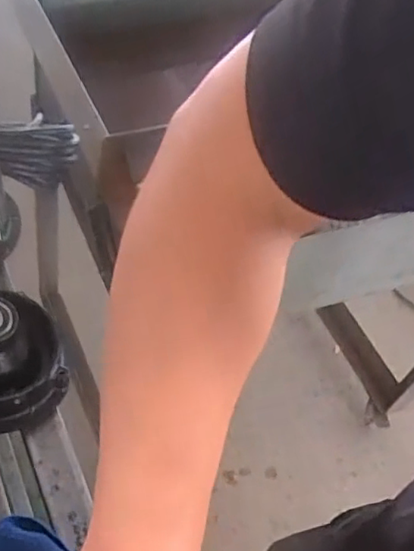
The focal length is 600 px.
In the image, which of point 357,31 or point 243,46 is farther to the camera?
point 243,46

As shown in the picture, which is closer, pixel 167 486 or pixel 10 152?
pixel 167 486

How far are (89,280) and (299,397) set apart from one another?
720 mm

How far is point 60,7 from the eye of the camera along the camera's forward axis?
111.5 cm

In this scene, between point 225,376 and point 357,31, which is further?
point 225,376

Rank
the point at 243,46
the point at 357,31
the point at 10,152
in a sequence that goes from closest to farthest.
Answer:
1. the point at 357,31
2. the point at 243,46
3. the point at 10,152

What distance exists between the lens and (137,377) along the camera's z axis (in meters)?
0.30

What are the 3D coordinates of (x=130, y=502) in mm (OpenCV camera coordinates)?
(-40, 120, 300)

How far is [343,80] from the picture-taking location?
26.0 centimetres

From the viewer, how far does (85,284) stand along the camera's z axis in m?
1.84

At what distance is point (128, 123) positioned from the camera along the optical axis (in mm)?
1276

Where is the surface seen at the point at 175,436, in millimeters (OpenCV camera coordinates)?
(-16, 85, 306)

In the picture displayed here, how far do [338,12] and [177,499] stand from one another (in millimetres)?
226

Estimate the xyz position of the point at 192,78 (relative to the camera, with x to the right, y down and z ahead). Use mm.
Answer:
(-38, -369, 1280)

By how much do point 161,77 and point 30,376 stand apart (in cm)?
85.8

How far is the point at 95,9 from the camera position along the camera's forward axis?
114.1 cm

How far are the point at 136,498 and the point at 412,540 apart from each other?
298 millimetres

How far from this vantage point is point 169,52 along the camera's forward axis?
3.889 feet

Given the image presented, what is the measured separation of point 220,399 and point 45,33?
28.36 inches

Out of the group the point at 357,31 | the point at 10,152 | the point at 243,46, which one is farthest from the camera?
the point at 10,152

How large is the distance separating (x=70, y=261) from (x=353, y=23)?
1.57 meters

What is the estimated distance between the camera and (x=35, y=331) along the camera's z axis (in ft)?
1.73

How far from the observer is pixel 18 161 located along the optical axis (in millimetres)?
686
